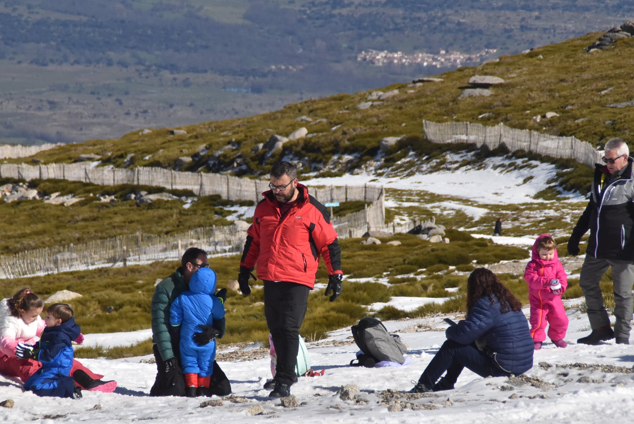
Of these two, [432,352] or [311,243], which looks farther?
[432,352]

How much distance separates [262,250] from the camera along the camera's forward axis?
15.1 metres

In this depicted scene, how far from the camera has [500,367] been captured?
46.9 ft

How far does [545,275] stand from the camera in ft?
58.0

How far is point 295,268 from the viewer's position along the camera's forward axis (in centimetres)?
1466

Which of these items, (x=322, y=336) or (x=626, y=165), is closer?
(x=626, y=165)

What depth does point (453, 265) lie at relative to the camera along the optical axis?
4393 centimetres

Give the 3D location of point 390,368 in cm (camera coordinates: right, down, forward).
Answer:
(83, 177, 1719)

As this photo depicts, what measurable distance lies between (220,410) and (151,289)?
1325 inches

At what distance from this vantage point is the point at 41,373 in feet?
51.6

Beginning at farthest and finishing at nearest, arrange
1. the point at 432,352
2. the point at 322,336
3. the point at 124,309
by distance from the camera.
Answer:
the point at 124,309, the point at 322,336, the point at 432,352

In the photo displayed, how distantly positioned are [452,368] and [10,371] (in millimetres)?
5387

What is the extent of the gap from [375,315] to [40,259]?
35.4 meters

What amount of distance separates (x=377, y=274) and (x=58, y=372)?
2774 cm

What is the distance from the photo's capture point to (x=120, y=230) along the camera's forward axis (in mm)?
77521

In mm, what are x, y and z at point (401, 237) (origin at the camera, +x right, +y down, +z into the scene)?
(3212, 960, 57525)

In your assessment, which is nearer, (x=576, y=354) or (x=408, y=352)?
(x=576, y=354)

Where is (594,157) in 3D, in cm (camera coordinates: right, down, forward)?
(1376, -269, 7553)

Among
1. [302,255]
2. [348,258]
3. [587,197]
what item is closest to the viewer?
[302,255]

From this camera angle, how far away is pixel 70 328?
16.0m

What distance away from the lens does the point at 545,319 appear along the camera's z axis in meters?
17.9

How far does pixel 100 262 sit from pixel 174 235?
14.0ft

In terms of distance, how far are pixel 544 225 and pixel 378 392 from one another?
136 feet
